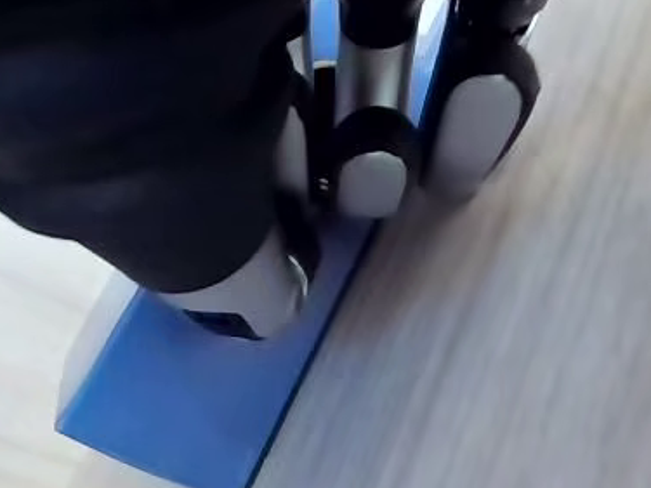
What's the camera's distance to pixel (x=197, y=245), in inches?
2.9
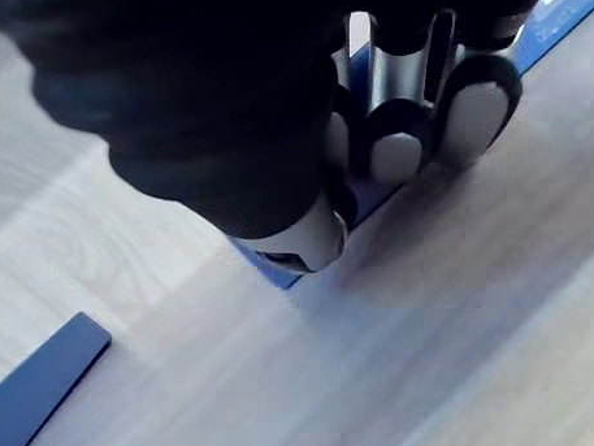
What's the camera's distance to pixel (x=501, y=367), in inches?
2.3
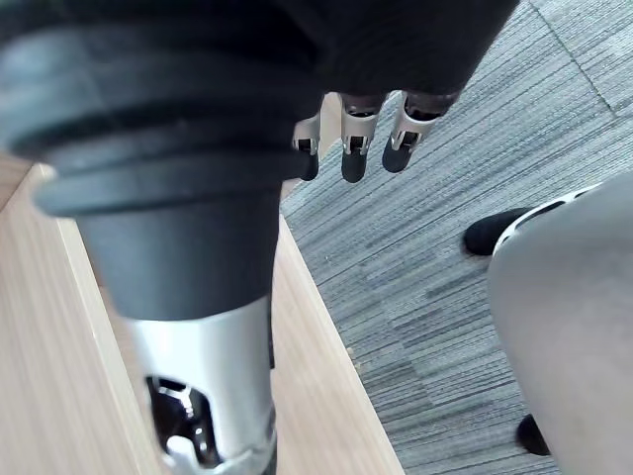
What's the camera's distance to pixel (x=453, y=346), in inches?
22.1
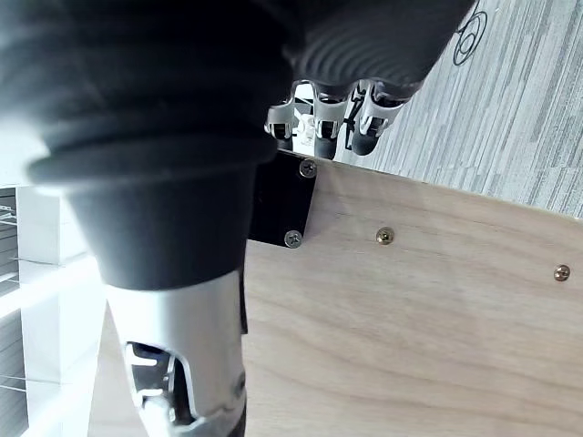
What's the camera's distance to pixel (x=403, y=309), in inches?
6.6
